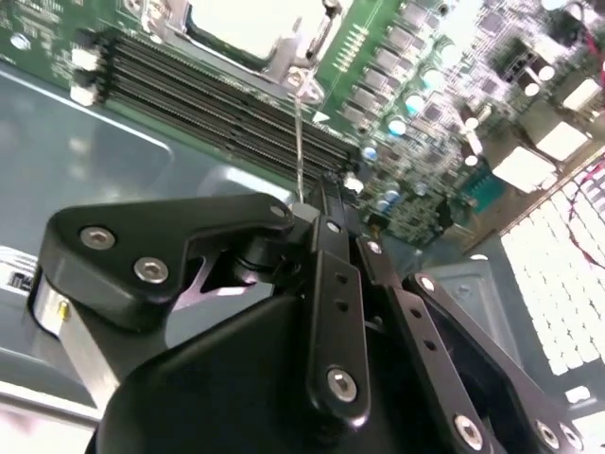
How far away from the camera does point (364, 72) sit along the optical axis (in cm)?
18.0

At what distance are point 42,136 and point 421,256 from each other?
0.753ft

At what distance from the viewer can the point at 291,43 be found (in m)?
0.171

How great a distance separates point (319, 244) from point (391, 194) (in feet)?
0.414

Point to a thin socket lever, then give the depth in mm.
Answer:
[300,143], 206 mm

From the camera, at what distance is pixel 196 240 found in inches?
3.40

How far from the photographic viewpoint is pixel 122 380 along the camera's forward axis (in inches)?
2.42

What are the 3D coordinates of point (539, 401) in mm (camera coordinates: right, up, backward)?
(55, -41, -85)

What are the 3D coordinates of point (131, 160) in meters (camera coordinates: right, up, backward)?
(-0.090, 0.034, -0.198)

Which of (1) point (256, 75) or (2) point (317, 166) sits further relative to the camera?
(2) point (317, 166)

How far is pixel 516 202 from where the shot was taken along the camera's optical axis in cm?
19.2

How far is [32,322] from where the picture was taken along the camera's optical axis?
0.249 ft

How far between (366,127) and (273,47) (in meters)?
0.063

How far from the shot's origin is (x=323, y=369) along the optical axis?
0.063 meters

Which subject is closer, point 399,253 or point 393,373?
point 393,373

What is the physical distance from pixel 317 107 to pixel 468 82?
0.245 feet

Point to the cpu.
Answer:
(248, 24)

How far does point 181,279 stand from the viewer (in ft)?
0.242

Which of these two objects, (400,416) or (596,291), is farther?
(596,291)
